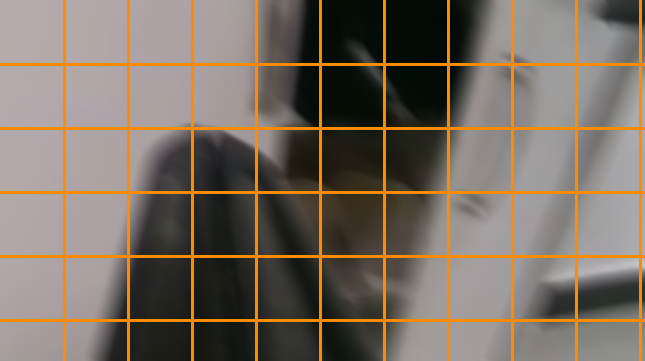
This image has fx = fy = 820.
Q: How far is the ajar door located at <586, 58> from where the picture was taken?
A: About 60.1cm.
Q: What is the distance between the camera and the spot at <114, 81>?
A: About 45.8cm.
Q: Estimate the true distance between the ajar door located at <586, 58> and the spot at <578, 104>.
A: About 4.2cm.
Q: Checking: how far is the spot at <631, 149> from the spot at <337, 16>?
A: About 59.3cm.
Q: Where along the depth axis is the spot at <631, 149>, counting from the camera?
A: About 112.1cm.
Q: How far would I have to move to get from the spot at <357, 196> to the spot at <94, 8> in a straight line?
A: About 41.8cm.
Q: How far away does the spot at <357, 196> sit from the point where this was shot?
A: About 80.2cm.
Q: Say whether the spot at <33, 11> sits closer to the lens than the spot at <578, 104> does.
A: Yes.
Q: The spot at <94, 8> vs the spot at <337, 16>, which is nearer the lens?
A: The spot at <94, 8>.
